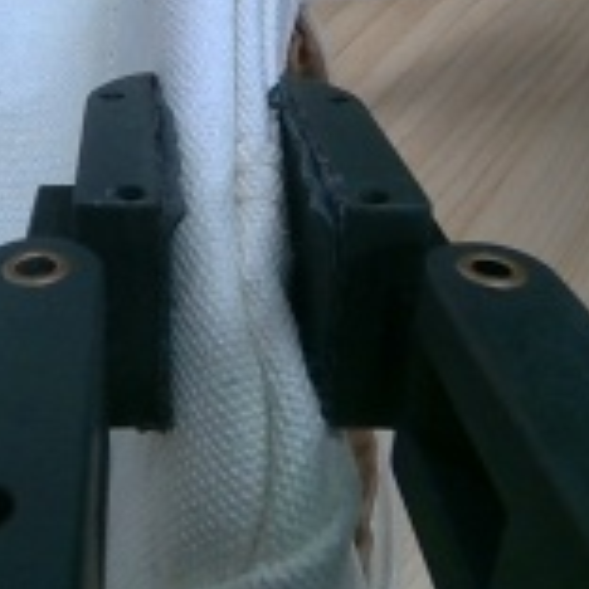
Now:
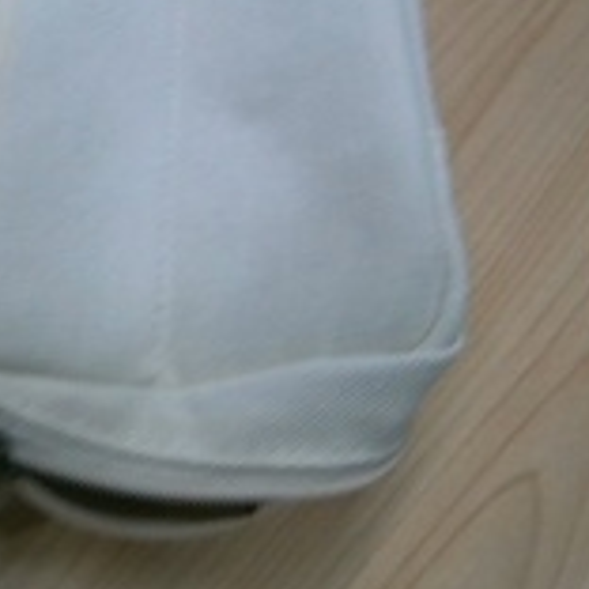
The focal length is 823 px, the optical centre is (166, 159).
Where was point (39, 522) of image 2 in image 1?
out of view
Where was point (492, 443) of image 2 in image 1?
out of view
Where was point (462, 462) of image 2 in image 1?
out of view
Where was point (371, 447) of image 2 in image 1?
out of view
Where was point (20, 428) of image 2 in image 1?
out of view
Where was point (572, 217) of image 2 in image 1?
hidden
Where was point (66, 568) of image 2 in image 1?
out of view
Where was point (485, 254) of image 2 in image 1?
hidden
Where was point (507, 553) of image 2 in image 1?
out of view
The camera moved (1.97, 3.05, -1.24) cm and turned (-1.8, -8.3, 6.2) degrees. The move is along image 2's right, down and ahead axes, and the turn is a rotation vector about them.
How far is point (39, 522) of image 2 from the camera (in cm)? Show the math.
Match in image 1: out of view, so can't triangulate
Depth ~ 15.7 cm
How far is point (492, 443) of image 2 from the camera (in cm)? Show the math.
Match in image 1: out of view, so can't triangulate
Depth ~ 17.5 cm
